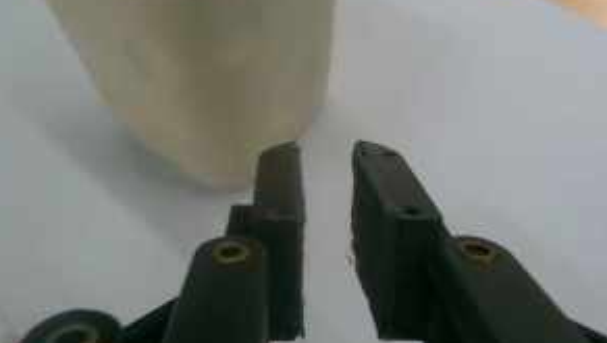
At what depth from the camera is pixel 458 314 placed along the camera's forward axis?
0.066 metres

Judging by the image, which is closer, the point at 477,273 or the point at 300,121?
the point at 477,273

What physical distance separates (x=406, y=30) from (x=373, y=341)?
162mm

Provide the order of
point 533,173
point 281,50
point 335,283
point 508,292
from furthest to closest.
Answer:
point 533,173, point 335,283, point 281,50, point 508,292

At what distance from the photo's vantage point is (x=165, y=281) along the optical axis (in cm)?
17.5

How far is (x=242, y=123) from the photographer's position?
15.1 centimetres

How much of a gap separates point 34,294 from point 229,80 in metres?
0.120

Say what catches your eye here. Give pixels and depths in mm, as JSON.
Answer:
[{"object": "cup", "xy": [190, 32], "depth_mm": 111}]

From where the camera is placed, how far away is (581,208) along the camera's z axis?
0.626 ft

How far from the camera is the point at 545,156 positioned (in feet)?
0.668

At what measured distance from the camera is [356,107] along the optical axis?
0.716 ft

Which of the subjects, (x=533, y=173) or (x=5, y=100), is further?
(x=5, y=100)

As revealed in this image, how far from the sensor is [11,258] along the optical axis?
0.180 meters

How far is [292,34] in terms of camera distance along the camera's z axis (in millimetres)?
143

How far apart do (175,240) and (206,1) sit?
0.355ft

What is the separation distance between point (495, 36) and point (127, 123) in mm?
192

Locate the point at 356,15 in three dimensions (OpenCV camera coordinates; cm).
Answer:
(3.0, -8.7, 25.1)

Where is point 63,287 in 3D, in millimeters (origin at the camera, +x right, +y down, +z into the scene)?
(-94, 46, 174)
